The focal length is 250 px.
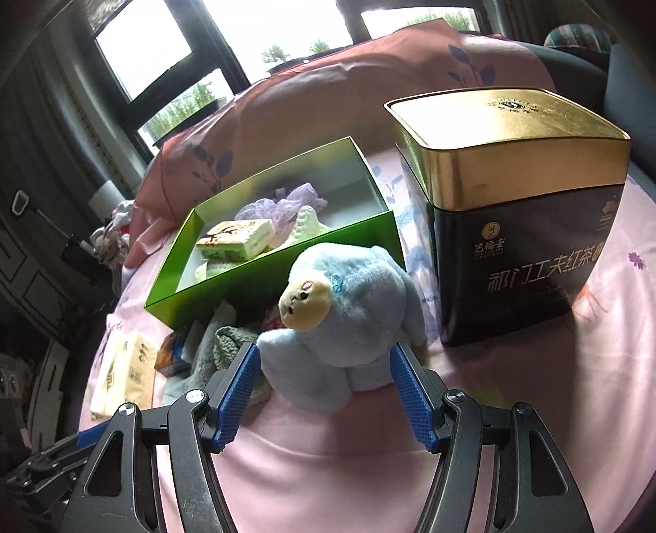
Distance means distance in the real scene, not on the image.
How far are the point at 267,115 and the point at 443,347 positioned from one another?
1.660 feet

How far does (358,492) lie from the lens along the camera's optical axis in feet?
0.385

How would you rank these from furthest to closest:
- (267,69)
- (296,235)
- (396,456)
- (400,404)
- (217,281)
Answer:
1. (267,69)
2. (296,235)
3. (217,281)
4. (400,404)
5. (396,456)

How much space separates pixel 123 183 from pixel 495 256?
1549 millimetres

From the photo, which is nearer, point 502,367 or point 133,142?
point 502,367

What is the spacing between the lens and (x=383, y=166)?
14.08 inches

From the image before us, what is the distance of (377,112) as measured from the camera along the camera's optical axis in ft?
1.287

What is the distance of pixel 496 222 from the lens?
8.1 centimetres

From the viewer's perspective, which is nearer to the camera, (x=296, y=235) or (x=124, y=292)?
(x=296, y=235)

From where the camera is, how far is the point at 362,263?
12.3 cm

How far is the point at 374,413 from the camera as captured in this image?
0.152 metres

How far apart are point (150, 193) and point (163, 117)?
0.840 m

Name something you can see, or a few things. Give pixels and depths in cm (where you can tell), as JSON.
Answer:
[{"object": "light-blue plush toy", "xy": [349, 323], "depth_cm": 11.6}, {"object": "green box", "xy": [281, 279]}, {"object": "lilac mesh puff", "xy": [283, 204]}, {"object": "small tissue pack", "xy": [237, 242], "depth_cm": 22.3}]

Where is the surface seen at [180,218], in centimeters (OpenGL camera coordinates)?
(-38.0, 16.2, -56.9)

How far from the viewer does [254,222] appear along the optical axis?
248mm

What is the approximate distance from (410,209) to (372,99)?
284 millimetres

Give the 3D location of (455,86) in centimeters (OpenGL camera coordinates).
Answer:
(24.4, 36.7, -32.4)

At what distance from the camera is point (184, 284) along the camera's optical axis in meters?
0.302
